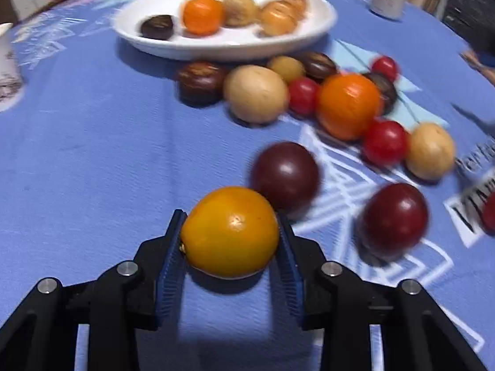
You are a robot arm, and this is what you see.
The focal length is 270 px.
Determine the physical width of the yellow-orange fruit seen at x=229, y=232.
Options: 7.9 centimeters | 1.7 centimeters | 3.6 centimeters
3.6 centimeters
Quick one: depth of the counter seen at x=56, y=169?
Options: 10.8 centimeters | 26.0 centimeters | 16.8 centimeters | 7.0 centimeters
16.8 centimeters
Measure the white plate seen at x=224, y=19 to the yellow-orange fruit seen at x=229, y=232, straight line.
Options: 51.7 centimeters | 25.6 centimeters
25.6 centimeters
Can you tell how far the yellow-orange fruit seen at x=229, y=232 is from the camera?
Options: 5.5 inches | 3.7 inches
3.7 inches
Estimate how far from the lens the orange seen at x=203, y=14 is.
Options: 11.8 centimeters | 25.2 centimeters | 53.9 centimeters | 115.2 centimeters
25.2 centimeters
